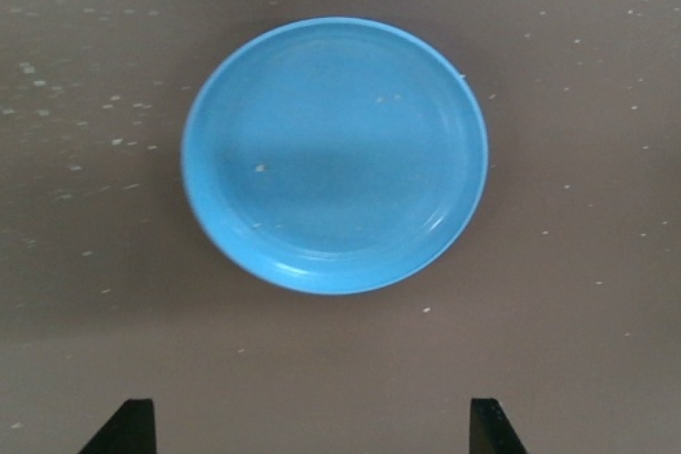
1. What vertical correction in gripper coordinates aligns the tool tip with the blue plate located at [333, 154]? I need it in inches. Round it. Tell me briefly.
Go 3 inches up.
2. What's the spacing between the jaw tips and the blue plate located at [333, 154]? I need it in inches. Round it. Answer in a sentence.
The fingertips are 9 inches from the blue plate located at [333, 154].
